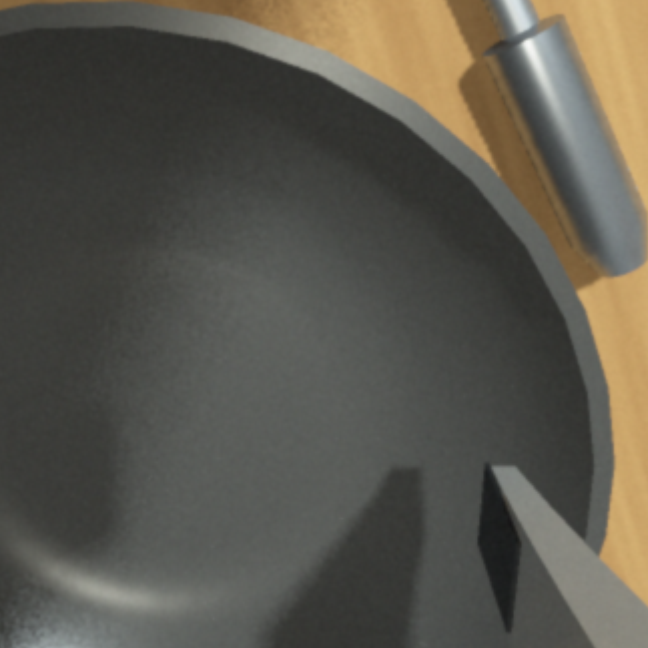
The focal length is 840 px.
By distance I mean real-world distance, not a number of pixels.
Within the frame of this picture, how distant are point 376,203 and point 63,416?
0.073 meters

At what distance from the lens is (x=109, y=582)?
0.170 meters

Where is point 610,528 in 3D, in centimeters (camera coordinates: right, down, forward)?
(5.7, 4.0, 17.1)

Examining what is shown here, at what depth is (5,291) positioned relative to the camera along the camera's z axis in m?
0.147

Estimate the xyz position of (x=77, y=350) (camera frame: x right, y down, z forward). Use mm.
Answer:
(-45, 5, 152)

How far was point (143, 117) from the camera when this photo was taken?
0.125 meters

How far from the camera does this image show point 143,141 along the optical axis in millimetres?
130

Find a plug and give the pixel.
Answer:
(544, 83)

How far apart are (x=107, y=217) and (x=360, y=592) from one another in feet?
0.278

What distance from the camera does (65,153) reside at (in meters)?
0.131

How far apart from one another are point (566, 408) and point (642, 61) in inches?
2.28

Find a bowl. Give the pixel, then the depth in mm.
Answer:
[157,406], 156 mm

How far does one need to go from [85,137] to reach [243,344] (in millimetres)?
46

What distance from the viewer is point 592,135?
0.128m

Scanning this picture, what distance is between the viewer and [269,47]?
0.104 meters

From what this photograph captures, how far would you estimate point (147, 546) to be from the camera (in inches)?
6.61
